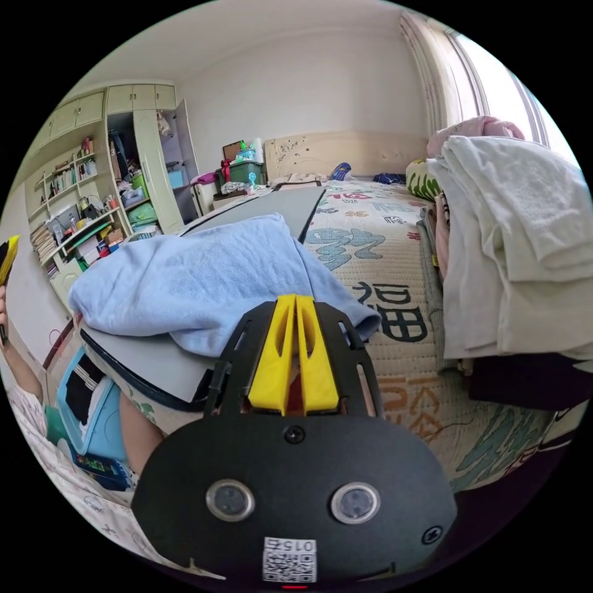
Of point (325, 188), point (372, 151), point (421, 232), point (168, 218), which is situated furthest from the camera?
point (168, 218)

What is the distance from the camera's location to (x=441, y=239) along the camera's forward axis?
22.4 cm

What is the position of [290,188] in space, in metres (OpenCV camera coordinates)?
(-0.071, -1.215, 1.673)

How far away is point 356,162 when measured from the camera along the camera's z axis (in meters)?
1.916

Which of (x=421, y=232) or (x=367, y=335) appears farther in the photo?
(x=421, y=232)

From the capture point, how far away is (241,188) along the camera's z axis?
204.5 centimetres

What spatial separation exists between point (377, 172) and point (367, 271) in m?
2.584

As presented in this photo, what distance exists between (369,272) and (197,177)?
3189 millimetres

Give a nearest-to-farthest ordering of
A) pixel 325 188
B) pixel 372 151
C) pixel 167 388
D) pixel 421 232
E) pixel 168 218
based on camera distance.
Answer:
pixel 167 388
pixel 421 232
pixel 325 188
pixel 372 151
pixel 168 218

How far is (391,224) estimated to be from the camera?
1.424ft

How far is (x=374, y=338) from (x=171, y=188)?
147.92 inches

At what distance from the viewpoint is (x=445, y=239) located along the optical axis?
0.215 m

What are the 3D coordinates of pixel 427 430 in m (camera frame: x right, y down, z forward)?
(0.116, 0.116, 0.104)

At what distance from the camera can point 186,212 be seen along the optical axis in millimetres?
2866

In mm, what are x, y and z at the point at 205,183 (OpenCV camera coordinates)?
(-1448, -1837, 2181)

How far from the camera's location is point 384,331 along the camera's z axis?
18.8cm

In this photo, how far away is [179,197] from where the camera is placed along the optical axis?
2636mm

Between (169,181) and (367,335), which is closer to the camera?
(367,335)

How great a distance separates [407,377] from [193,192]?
3.391 meters

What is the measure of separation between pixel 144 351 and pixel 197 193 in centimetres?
306.0

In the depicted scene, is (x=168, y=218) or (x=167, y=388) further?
(x=168, y=218)

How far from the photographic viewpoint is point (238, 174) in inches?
81.14

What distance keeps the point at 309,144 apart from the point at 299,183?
831 mm
